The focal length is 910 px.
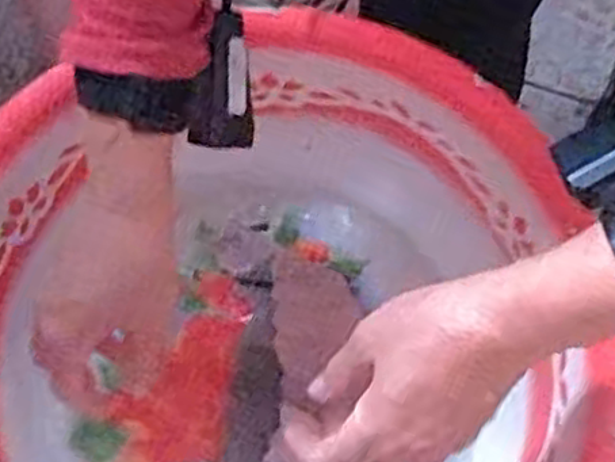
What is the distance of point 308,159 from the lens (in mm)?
607

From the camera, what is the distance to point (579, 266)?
1.191 feet

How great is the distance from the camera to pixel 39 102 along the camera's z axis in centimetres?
51.9

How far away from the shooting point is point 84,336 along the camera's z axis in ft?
1.53

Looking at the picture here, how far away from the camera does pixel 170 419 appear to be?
0.58 m

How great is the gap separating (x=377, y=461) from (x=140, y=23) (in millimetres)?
224

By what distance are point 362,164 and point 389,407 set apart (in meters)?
0.24

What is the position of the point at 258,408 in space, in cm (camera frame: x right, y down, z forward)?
(-3.2, 11.2, 56.9)

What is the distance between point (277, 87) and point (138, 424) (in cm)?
23.4

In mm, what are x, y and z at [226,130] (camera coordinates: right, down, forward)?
(-42, -51, 463)

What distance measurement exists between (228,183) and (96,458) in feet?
0.65

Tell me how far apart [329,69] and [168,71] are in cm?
14.5

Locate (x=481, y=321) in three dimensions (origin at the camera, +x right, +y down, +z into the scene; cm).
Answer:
(7.2, 3.8, 38.3)

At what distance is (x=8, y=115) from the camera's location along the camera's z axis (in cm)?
51.1

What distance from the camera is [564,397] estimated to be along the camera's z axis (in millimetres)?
493

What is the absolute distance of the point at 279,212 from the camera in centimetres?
60.7

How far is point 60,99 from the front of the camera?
52.5cm
